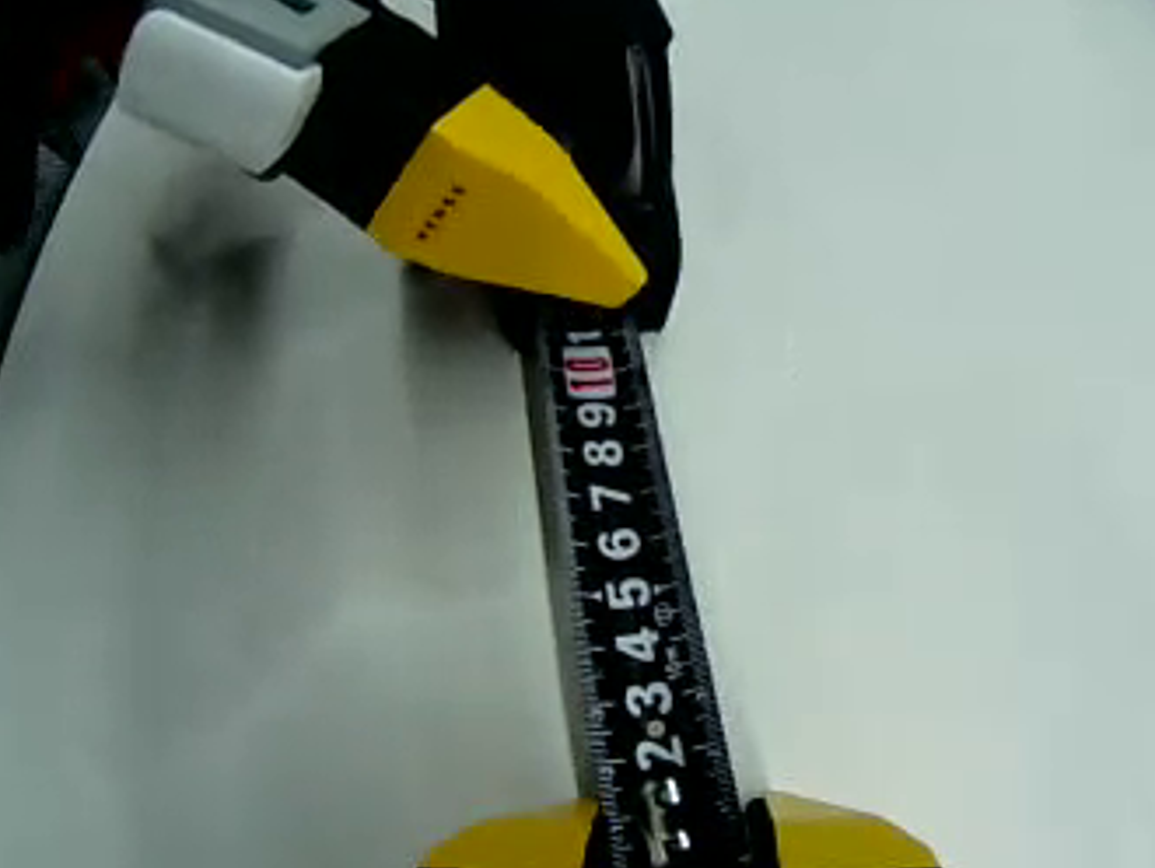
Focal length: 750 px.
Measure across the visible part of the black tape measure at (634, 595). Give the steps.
True size ≈ 2.4 cm
Opposite edges: (558, 612), (688, 584)
Apparent size = √((688 - 558)² + (612 - 584)²) = 133 px
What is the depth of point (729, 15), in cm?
24.9
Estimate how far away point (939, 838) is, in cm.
12.2
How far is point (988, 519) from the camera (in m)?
0.153
